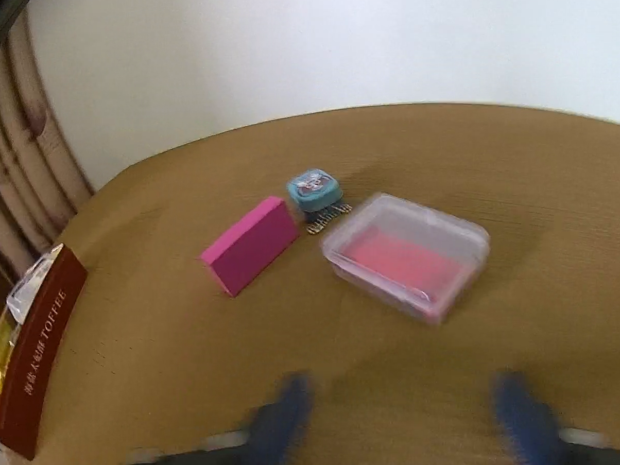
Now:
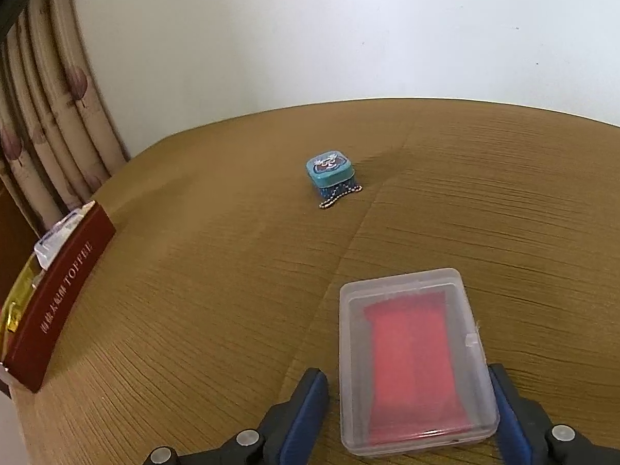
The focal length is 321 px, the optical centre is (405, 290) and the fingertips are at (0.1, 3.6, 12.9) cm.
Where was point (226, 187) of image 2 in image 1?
[199, 216]
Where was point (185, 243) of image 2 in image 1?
[163, 286]
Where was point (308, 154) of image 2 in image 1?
[285, 174]
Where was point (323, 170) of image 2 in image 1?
[309, 192]
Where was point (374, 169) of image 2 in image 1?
[359, 186]
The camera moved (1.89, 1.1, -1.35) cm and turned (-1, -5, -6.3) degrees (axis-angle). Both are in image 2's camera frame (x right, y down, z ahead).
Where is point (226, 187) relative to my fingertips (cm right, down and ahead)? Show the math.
Same point in image 1: (199, 216)
Lens distortion: too large to triangulate
Depth ≈ 24.8 cm
Right of the camera ≈ -16.3 cm
Down from the camera ≈ -9.4 cm
Offset = (right, down, depth) - fingertips = (-16.3, -9.4, 24.8) - (0.1, 3.6, 12.9) = (-16.4, -13.0, 11.9) cm
Between the fingers? no
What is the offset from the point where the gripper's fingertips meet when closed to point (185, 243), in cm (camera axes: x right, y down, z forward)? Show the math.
Same point in image 1: (163, 286)
Lens distortion: too large to triangulate
Depth ≈ 20.1 cm
Right of the camera ≈ -16.8 cm
Down from the camera ≈ -3.6 cm
Offset = (right, down, depth) - fingertips = (-16.8, -3.6, 20.1) - (0.1, 3.6, 12.9) = (-16.9, -7.2, 7.2) cm
Between the fingers? no
